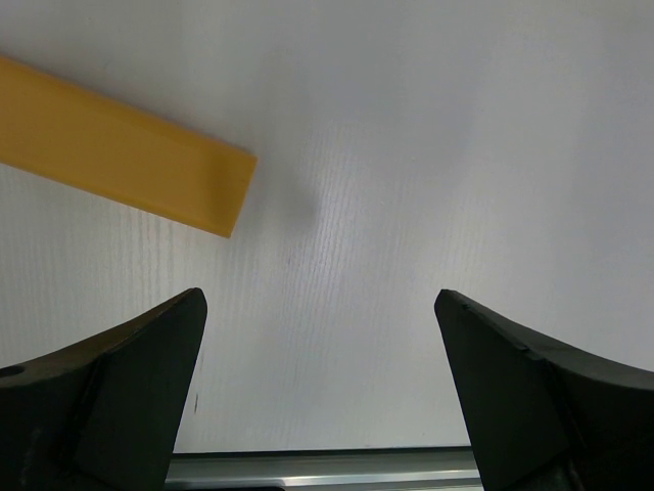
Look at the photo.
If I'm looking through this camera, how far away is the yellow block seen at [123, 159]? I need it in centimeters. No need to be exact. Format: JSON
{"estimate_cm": 22}
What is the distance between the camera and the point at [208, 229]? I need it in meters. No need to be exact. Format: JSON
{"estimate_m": 0.24}
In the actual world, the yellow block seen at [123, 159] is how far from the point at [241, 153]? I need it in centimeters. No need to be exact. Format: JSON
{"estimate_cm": 6}
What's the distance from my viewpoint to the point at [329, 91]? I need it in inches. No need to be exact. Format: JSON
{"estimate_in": 10}
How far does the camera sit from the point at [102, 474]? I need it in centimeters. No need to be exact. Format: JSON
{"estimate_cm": 8}
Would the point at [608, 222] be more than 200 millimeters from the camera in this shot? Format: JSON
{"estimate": true}
